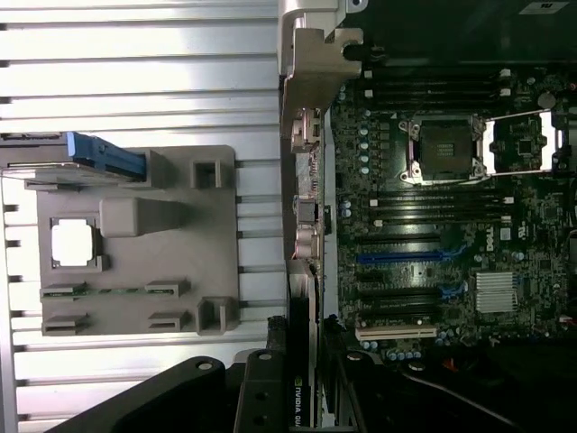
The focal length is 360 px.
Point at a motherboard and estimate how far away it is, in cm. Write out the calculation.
Position in the image: (453, 171)
Edge pixels: (452, 69), (457, 344)
Apparent span = sqrt((457 - 452)^2 + (344 - 69)^2) = 275 px
Physical span ≈ 30.4 cm
Distance = focal length * physical span / apparent span = 360 * 30.4 / 275 = 39.8 cm
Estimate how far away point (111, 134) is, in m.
0.40
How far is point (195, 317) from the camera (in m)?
0.36
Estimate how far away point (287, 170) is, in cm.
38.6
